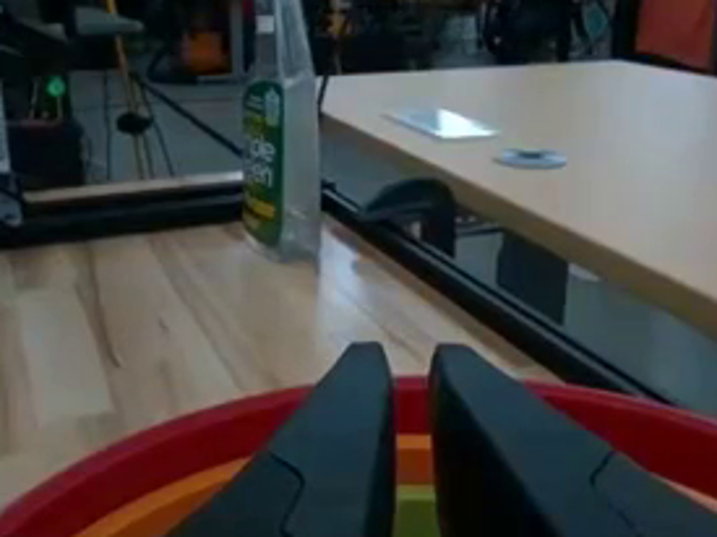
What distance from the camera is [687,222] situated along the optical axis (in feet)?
2.26

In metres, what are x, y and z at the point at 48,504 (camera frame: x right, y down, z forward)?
(-0.081, 0.062, 0.221)

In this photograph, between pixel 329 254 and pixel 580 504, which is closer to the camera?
pixel 580 504

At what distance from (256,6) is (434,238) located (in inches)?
10.15

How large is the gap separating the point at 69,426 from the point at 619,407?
1.008ft

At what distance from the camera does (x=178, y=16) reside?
5509 millimetres

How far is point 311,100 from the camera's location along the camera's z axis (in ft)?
2.19

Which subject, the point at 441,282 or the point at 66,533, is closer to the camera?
the point at 66,533

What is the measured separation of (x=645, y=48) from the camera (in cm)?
460.1

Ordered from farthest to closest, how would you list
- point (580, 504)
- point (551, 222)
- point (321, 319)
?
point (551, 222)
point (321, 319)
point (580, 504)

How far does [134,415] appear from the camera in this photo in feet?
1.55

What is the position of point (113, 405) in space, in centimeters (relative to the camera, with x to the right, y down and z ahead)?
(-14.0, 7.7, 48.1)

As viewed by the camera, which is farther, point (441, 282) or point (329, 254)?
point (329, 254)

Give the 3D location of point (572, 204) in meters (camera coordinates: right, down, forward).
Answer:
(0.181, -0.055, 0.734)

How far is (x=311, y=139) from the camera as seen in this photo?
0.68 meters

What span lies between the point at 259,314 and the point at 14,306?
181mm

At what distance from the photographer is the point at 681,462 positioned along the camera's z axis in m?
0.26

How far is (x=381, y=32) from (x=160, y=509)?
15.338ft

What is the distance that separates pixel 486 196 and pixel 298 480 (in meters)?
0.72

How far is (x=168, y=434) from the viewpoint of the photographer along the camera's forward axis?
253 mm

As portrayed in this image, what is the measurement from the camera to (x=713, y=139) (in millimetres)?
981

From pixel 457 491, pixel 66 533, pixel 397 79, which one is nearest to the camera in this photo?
pixel 457 491

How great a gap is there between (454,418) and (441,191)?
2.258 feet
